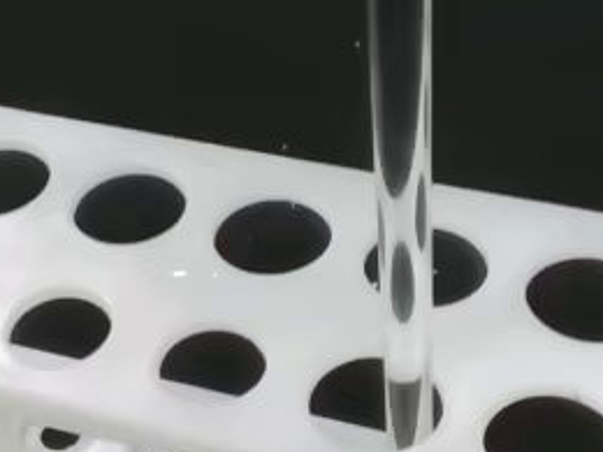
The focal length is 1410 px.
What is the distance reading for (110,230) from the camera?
0.287m

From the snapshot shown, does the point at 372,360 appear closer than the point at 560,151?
Yes

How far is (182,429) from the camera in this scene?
8.95 inches

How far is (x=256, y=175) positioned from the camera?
0.895 feet

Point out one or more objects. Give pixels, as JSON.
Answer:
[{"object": "glass rod", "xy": [395, 33]}, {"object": "white test tube rack", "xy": [200, 383]}]

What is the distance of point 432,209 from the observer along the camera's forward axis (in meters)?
0.265

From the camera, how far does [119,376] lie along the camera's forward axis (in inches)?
9.31

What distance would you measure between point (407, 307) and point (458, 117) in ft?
0.621

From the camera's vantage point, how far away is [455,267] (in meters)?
0.267

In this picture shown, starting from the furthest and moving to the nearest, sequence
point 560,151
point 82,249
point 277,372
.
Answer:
point 560,151 → point 82,249 → point 277,372

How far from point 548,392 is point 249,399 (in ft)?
0.158

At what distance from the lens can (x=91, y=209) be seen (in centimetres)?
27.9

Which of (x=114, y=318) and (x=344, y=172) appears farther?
(x=344, y=172)

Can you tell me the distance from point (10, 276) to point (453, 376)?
82 millimetres

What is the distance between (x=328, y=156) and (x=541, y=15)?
91 mm

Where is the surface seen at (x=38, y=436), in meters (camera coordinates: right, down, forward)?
(-0.063, 0.051, 0.334)

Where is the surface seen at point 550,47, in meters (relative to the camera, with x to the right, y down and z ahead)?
(0.075, -0.054, 0.442)

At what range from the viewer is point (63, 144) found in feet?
0.922
